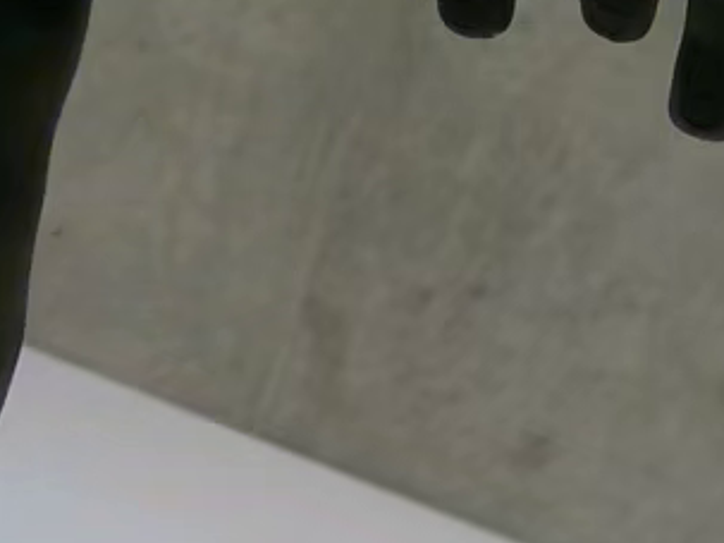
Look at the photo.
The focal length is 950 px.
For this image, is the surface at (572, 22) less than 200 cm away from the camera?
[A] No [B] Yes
B
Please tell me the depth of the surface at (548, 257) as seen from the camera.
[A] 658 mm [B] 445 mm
A
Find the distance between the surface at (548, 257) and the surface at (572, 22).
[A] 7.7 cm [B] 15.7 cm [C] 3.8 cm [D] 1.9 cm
B
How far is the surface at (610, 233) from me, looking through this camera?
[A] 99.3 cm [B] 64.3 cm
B
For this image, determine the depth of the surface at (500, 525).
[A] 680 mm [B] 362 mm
A
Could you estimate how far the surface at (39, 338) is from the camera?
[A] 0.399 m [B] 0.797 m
B
